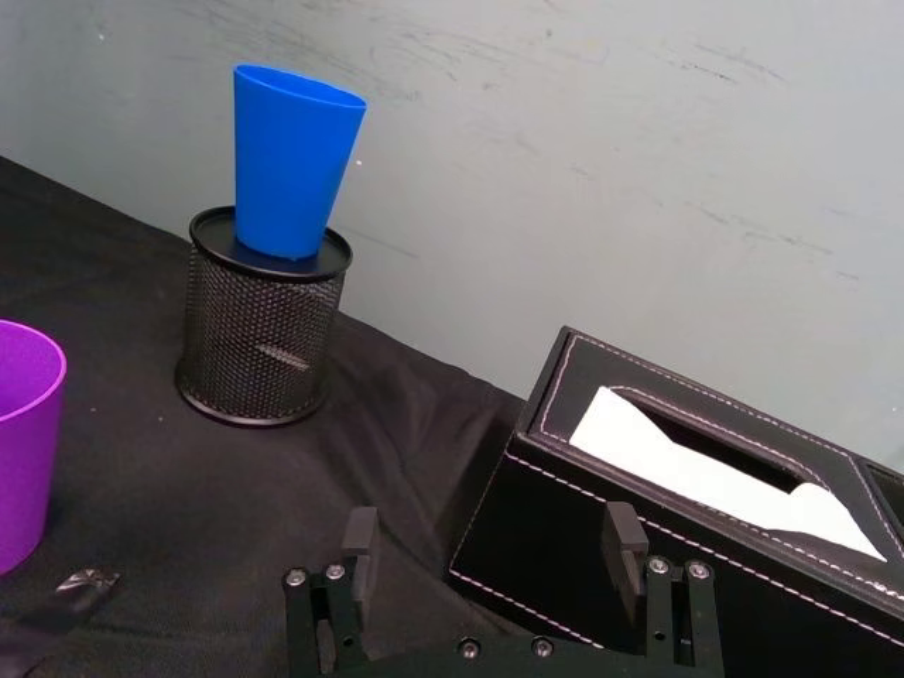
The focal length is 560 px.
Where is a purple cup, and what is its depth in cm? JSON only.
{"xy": [21, 439], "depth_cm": 17.2}
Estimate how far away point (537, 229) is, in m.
0.68
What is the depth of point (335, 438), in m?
0.32
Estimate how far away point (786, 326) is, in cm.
63.4
